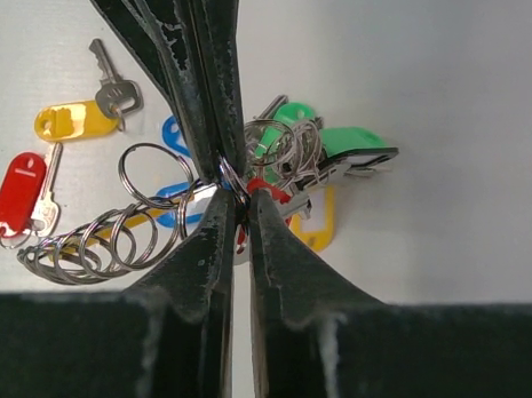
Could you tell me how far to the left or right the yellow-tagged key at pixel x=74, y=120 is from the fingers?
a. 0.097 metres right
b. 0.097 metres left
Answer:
b
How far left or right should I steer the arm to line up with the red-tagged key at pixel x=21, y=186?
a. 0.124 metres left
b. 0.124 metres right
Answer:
a
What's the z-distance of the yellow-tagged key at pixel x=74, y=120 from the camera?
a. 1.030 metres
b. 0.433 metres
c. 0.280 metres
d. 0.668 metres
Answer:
c
